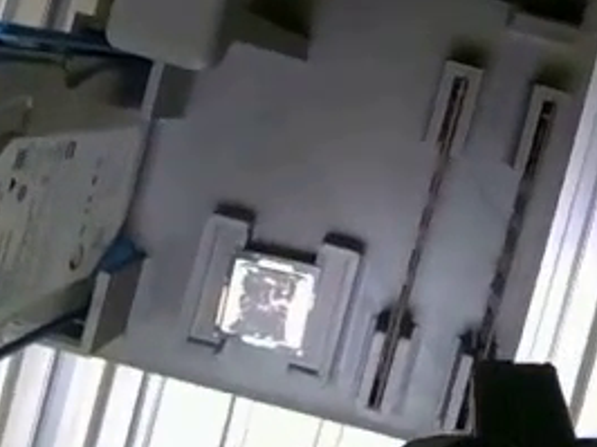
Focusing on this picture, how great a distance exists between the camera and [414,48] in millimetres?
357

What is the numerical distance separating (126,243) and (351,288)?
96mm

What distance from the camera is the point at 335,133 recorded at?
0.367 meters

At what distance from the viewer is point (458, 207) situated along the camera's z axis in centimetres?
36.3

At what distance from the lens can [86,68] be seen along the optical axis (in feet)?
1.013

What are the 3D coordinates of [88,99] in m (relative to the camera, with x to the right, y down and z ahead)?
(-0.071, -0.043, 0.317)

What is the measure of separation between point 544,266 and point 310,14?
143 millimetres

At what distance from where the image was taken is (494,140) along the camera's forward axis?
0.356 m

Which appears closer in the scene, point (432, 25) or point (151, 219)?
point (432, 25)

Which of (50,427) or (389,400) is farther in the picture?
(50,427)

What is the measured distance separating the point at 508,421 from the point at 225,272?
245mm

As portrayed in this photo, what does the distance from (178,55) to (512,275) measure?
188mm

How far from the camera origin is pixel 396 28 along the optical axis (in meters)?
0.357

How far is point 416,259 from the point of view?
365mm

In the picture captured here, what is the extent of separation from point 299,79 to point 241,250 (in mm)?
73

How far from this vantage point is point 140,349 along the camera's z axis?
0.395m

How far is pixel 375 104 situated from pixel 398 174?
3.0 centimetres

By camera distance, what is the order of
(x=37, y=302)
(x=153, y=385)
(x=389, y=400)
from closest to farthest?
1. (x=37, y=302)
2. (x=389, y=400)
3. (x=153, y=385)

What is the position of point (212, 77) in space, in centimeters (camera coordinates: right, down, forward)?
(-3.5, -6.0, 37.3)

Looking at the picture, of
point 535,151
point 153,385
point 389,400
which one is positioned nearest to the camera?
point 535,151

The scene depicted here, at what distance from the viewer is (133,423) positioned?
0.408 meters

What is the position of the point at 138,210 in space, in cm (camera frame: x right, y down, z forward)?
(-6.5, -0.7, 38.6)
